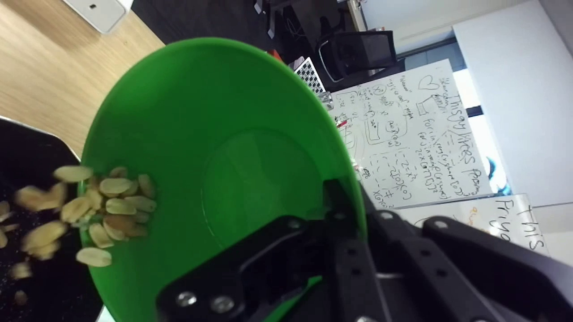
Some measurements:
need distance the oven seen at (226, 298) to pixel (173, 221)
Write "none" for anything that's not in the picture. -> none
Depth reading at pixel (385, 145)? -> 1634 mm
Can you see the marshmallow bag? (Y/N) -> N
